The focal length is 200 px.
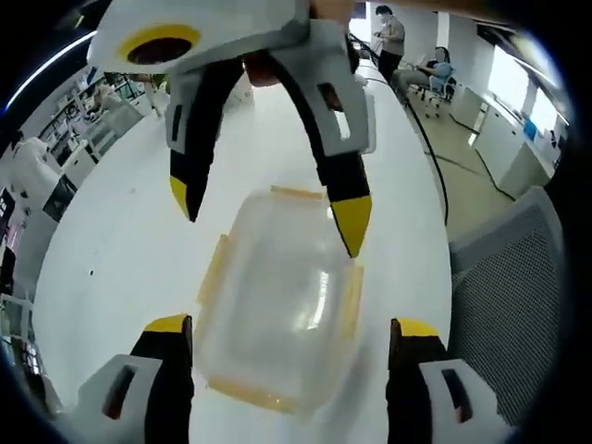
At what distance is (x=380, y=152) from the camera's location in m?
0.321

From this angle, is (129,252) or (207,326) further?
(129,252)

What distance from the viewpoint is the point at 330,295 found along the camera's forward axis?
198 mm

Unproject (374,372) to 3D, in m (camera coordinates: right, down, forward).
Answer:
(0.082, 0.147, 0.148)

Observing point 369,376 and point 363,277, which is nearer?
point 369,376

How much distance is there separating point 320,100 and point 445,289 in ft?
0.818

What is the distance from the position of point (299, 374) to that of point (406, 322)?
0.424 ft

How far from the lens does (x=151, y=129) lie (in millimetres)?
530

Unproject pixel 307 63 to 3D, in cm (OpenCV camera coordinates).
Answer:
(0.6, -7.2, 6.2)

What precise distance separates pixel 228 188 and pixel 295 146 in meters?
0.145

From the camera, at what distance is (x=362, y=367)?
15.3 centimetres

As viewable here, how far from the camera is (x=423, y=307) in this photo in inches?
6.97

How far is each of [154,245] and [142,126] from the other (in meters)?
0.756

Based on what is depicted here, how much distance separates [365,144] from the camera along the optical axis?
3.12 inches

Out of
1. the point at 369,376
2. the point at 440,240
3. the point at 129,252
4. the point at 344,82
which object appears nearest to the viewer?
the point at 344,82

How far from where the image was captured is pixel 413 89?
229.4cm

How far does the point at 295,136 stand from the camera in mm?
359
